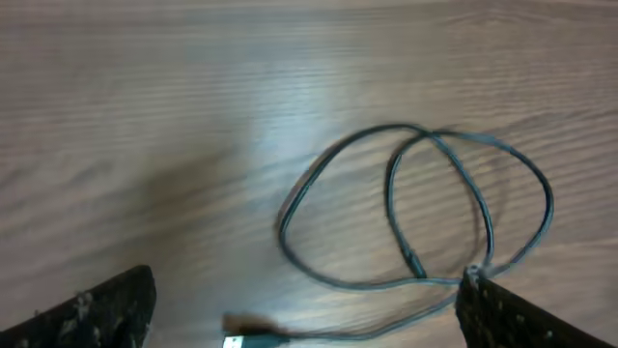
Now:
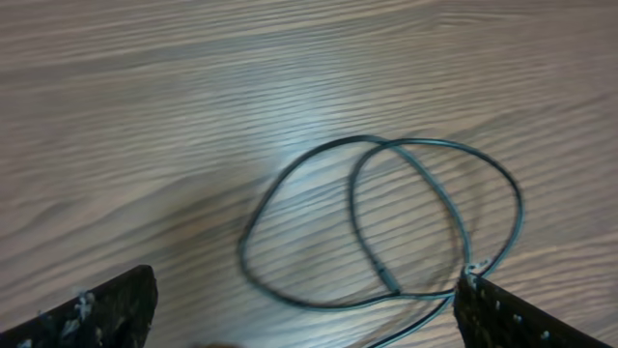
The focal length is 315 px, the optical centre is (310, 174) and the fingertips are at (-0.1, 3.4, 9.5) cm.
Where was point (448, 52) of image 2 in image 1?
[494, 49]
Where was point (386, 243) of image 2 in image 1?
[416, 229]
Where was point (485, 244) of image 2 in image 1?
[502, 239]
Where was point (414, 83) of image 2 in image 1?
[458, 76]
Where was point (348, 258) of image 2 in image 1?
[378, 241]
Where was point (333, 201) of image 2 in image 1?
[370, 185]
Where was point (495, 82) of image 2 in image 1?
[533, 83]
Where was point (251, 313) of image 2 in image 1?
[281, 287]
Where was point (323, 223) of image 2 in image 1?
[358, 205]
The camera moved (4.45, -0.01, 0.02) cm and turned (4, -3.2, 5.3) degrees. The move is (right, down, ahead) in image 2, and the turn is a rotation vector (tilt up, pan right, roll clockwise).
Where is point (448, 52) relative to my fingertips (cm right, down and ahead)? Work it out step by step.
Match in image 1: (494, 49)
Lens distortion: small
With the camera's turn undone = (494, 49) rotated by (-4, 3.2, -5.3) degrees = (501, 53)
Shift in x = 501 - 448 = 53 px
Pixels from centre = 501 - 310 = 191 px
Depth = (focal length * move right - pixels from centre * move ahead) / shift = (315 * 4.45 - 191 * 0.02) / 53 = (1401.75 - 3.82) / 53 = 1397.93 / 53 = 26.4 cm
Right of the camera ≈ 11.7 cm
Down from the camera ≈ -10.3 cm
Offset = (right, down, depth) - fingertips = (11.7, -10.3, 26.4) - (-0.1, 3.4, 9.5) = (11.8, -13.7, 16.9) cm
Would closing now pinch that exact spot? no
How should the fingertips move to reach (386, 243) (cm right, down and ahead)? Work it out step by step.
Match in image 1: (416, 229)
Lens distortion: small
With the camera's turn undone = (416, 229) rotated by (-4, 3.2, -5.3) degrees = (443, 242)
Shift in x = 443 - 386 = 57 px
Pixels from centre = 443 - 310 = 133 px
Depth = (focal length * move right - pixels from centre * move ahead) / shift = (315 * 4.45 - 133 * 0.02) / 57 = (1401.75 - 2.66) / 57 = 1399.09 / 57 = 24.5 cm
Right of the camera = (x - centre x) * depth / focal length = (386 - 310) * 24.5 / 315 = 5.9 cm
Down from the camera = (y - centre y) * depth / focal length = (243 - 174) * 24.5 / 315 = 5.4 cm
Offset = (right, down, depth) - fingertips = (5.9, 5.4, 24.5) - (-0.1, 3.4, 9.5) = (6.0, 2.0, 15.0) cm
Would closing now pinch that exact spot? no
